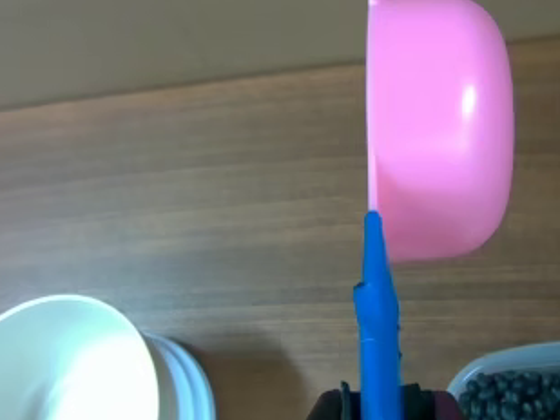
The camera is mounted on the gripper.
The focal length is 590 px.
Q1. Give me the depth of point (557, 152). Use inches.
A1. 17.9 inches.

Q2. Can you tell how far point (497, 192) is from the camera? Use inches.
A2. 5.1 inches.

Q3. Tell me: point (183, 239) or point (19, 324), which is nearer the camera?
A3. Point (19, 324).

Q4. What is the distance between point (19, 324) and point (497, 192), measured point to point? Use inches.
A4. 15.5 inches.

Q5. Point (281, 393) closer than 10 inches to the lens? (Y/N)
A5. N.

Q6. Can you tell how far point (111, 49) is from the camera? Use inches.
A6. 22.8 inches.

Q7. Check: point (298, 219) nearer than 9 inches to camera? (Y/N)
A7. N.

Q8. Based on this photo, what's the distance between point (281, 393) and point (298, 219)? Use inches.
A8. 5.6 inches.

